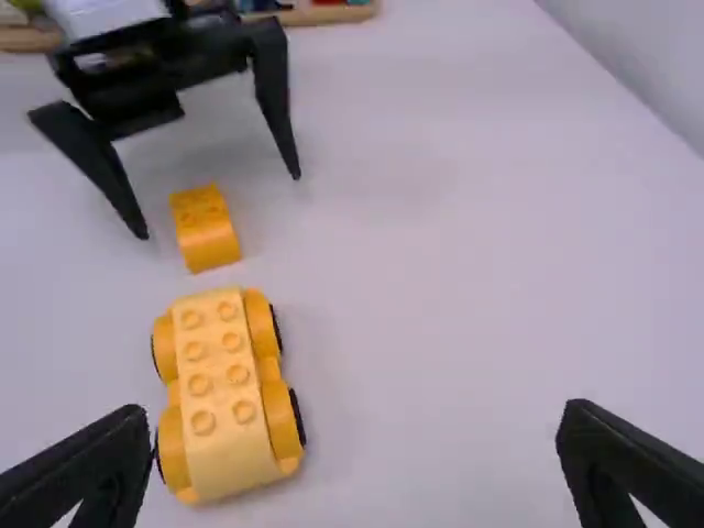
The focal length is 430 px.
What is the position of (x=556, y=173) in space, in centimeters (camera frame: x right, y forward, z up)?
(15.5, 32.7, 7.3)

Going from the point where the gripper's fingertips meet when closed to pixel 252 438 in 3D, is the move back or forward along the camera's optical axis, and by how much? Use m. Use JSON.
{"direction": "forward", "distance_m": 0.076}

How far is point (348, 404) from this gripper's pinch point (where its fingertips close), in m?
0.127

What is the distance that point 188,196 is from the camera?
26.5 centimetres

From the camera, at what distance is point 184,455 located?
16.9 centimetres

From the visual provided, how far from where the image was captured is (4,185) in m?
0.288

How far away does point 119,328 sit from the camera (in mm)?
234

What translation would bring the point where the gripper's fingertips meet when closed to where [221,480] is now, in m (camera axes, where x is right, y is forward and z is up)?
(-0.053, 0.074, -0.048)

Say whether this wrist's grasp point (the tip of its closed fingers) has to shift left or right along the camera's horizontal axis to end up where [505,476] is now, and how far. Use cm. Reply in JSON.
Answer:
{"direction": "right", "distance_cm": 7.1}

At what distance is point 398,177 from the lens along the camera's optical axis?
0.314 m

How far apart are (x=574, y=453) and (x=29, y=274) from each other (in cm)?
28.7

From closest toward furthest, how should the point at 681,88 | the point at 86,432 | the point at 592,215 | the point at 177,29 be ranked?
the point at 86,432 < the point at 177,29 < the point at 592,215 < the point at 681,88

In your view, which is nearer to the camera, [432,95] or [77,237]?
[77,237]

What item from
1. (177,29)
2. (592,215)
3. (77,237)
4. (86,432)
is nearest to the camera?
(86,432)

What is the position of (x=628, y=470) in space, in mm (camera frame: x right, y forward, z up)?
(46, 71, -34)

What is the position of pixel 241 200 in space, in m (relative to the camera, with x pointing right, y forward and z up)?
(-0.076, 0.292, 0.046)

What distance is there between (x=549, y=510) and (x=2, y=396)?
266 mm

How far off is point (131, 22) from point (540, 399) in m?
0.262

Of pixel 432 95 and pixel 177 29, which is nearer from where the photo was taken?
pixel 177 29

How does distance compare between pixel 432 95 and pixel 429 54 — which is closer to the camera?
pixel 432 95

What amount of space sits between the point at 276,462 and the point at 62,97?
0.341 metres

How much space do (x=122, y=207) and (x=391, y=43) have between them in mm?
313

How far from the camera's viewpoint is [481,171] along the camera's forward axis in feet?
1.062

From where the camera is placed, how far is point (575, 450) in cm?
8.8

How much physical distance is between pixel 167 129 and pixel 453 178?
22.1cm

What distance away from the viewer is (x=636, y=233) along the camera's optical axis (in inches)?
11.70

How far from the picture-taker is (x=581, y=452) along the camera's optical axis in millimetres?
86
